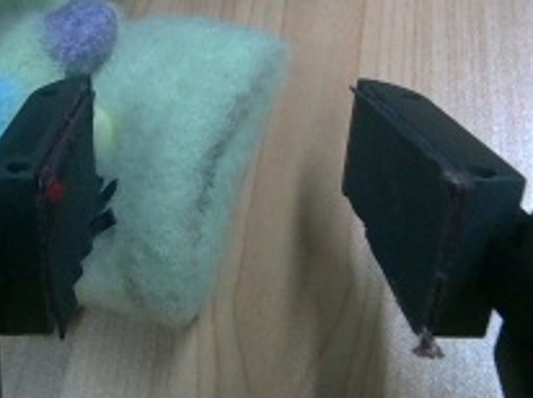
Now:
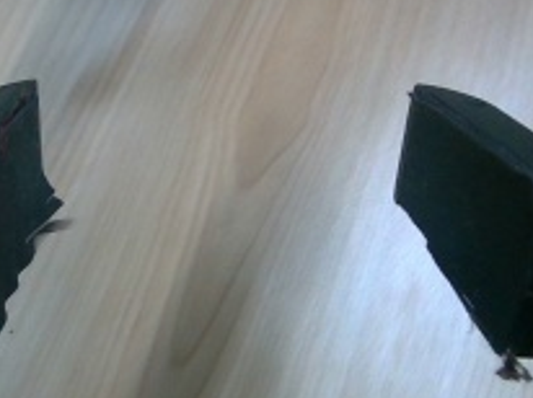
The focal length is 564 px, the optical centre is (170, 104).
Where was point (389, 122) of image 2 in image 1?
hidden
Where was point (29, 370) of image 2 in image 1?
out of view
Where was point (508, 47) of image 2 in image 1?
out of view
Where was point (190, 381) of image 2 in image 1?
out of view
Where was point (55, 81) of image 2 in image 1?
out of view
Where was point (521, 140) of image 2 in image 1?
on the gripper
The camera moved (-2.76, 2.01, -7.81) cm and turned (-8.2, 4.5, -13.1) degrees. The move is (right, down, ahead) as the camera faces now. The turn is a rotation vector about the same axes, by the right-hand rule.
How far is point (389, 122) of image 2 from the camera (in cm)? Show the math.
Same point in image 1: hidden, so can't triangulate
Depth: about 19.4 cm
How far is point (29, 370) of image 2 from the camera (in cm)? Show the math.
Same point in image 1: out of view, so can't triangulate
Depth: about 16.5 cm
